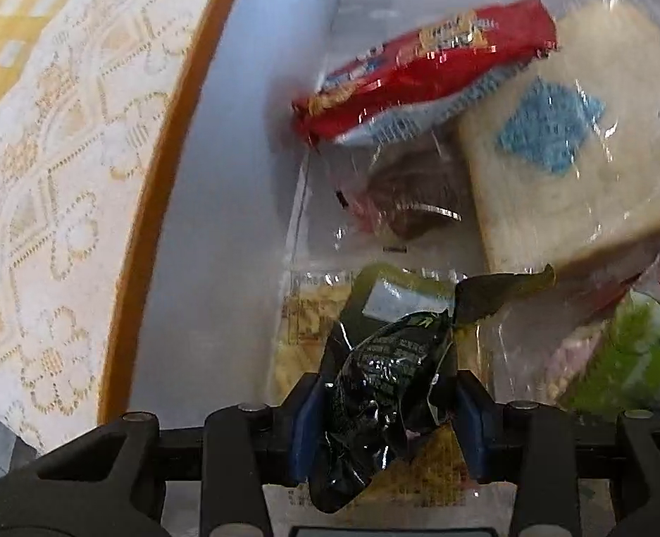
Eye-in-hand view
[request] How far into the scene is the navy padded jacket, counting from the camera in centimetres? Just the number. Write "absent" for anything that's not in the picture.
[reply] absent
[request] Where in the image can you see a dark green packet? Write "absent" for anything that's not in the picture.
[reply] 390,374
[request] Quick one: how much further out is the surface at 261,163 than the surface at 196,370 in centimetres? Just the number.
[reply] 4.3
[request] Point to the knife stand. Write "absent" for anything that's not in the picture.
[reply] absent
